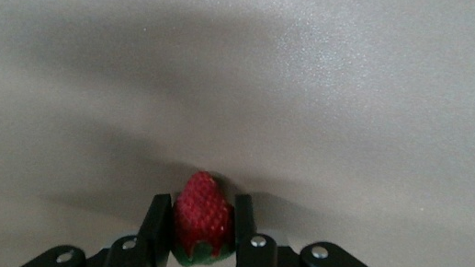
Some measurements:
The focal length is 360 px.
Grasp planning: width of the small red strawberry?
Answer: approximately 2.4 cm
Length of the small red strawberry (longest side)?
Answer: approximately 3.6 cm
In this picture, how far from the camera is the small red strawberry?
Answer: approximately 13.9 cm
